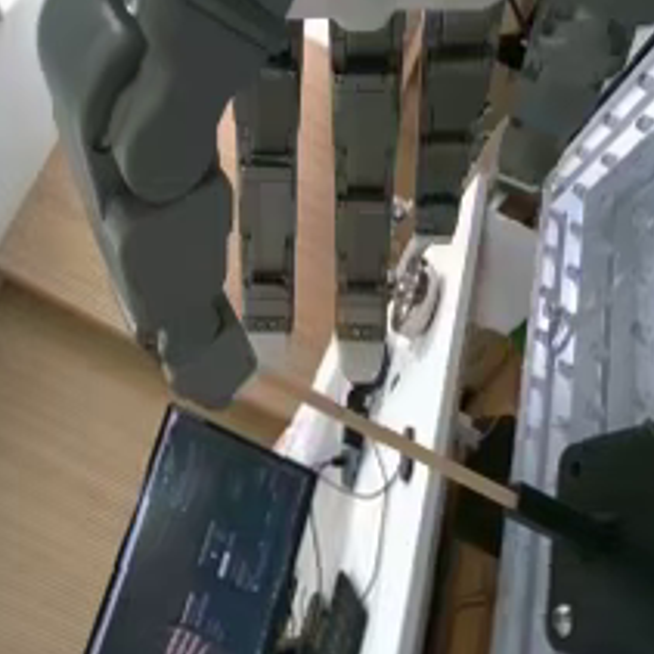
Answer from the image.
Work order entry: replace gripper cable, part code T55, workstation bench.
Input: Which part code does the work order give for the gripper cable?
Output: The work order gives the part code T55.
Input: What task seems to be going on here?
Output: The robot hand seems to be handling or reaching for a thin wooden stick with a black end.
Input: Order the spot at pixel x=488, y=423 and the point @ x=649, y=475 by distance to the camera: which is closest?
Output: the point @ x=649, y=475
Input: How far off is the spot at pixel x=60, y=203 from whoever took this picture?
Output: 256.4 cm
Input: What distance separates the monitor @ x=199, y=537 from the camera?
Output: 82.3 cm
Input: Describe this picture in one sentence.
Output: A dark grey robotic hand reaches into view near a thin wooden stick, with a desk, a monitor and a translucent plastic crate around it.
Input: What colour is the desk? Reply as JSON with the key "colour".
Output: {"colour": "white"}
